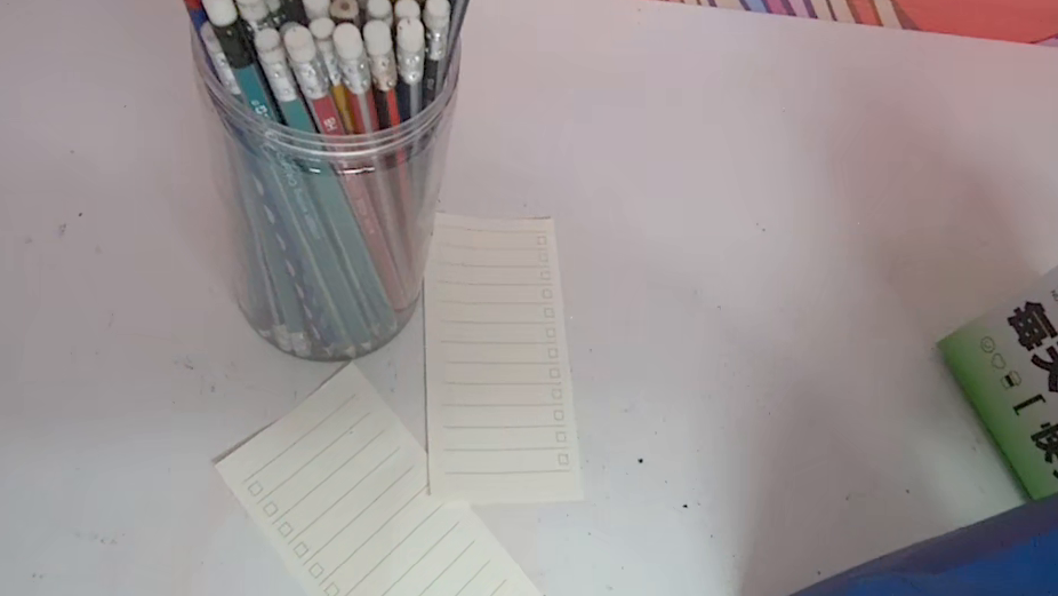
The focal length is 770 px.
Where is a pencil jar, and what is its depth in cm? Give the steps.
Pixel: (327, 200)
Edges: (218, 192), (435, 211)
Apparent span = √((435 − 218)² + (211 − 192)²) = 218 px
Actual span ≈ 7.7 cm
Depth = focal length × actual span / apparent span = 770 × 7.7 / 218 = 27.2 cm
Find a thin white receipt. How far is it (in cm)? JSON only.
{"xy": [395, 558], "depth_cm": 31.8}
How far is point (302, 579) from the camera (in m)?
0.306
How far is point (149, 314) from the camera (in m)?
0.340
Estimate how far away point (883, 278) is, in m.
0.456
